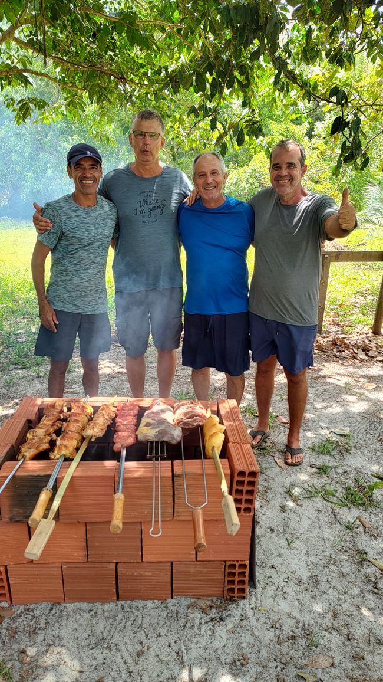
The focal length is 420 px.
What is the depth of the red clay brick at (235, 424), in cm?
276.0
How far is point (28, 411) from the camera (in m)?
2.889
